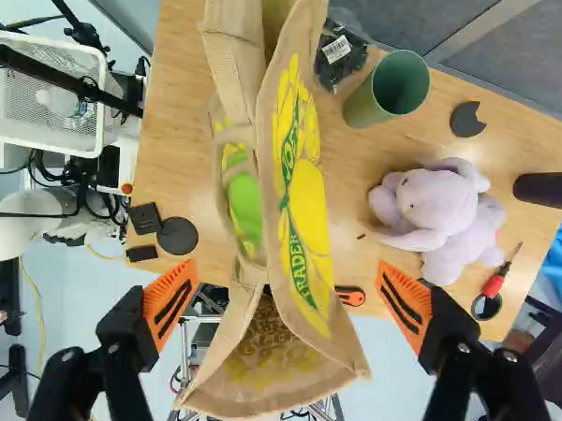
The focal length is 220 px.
| closer: pixel (117, 334) or pixel (174, 78) | pixel (117, 334) |
| camera-to-pixel (329, 194) distance | 0.518 m |
| pixel (321, 184) depth | 0.436 m |
| pixel (318, 389) vs pixel (386, 399) closest | pixel (318, 389) |
| real distance pixel (321, 184) to pixel (132, 99) | 0.574 m |
| lens-to-pixel (132, 99) distance | 0.617 m |
